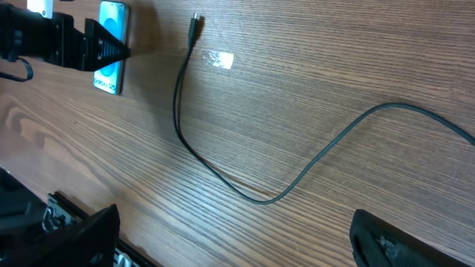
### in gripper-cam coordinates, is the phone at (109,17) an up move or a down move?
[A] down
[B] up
B

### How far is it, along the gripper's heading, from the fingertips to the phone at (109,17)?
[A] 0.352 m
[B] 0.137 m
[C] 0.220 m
A

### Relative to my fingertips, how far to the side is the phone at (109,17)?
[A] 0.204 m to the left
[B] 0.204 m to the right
A

